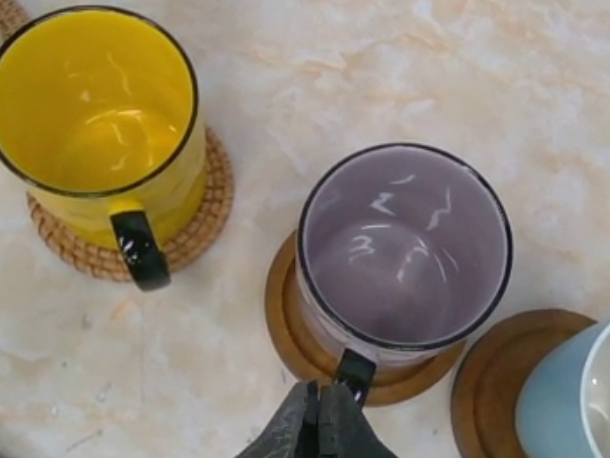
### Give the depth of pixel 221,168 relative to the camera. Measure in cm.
Measured from the camera, pixel 221,168 is 38.1 centimetres away.

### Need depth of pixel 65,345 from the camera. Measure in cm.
Pixel 65,345 lies at roughly 35.0 centimetres from the camera.

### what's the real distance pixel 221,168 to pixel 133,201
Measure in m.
distance from pixel 221,168 to pixel 133,201 is roughly 0.099 metres

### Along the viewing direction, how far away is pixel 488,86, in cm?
Along the camera's viewing axis, pixel 488,86 is 41.5 centimetres out.

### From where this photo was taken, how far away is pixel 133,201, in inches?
In camera coordinates, pixel 133,201 has a depth of 11.3 inches.

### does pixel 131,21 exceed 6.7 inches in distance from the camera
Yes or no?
yes

